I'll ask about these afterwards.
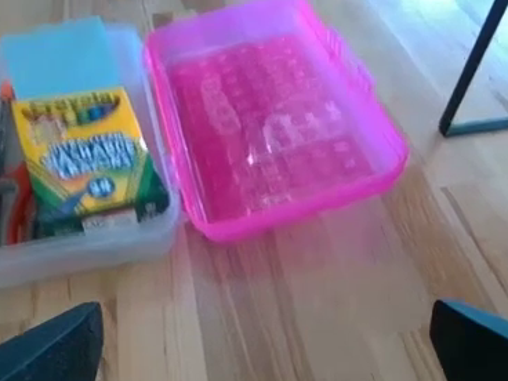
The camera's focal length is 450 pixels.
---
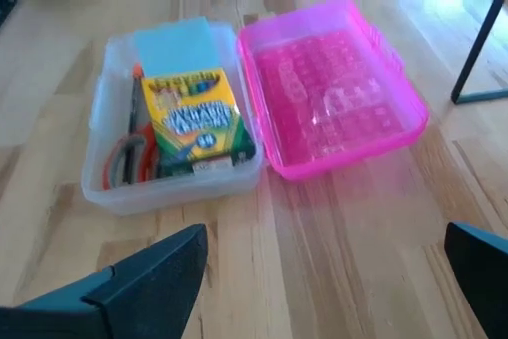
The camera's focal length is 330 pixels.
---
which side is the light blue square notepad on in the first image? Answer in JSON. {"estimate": "left"}
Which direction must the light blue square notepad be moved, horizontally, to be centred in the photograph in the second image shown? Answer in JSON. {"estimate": "right"}
